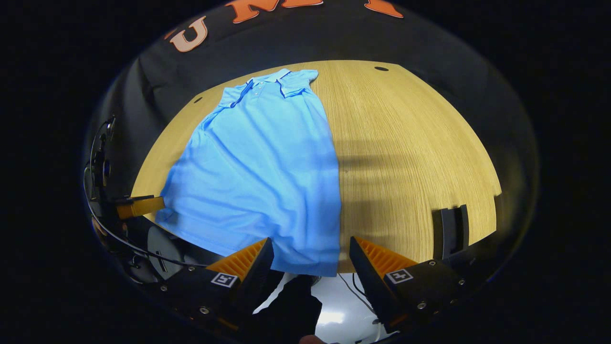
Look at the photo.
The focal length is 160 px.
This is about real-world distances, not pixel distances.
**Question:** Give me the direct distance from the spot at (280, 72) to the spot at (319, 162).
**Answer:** 449 mm.

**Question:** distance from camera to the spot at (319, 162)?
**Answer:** 199 mm.

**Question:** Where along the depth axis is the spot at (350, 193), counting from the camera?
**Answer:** 178 mm.

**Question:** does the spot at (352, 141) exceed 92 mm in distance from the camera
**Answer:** Yep.

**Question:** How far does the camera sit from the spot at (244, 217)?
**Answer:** 176 mm.

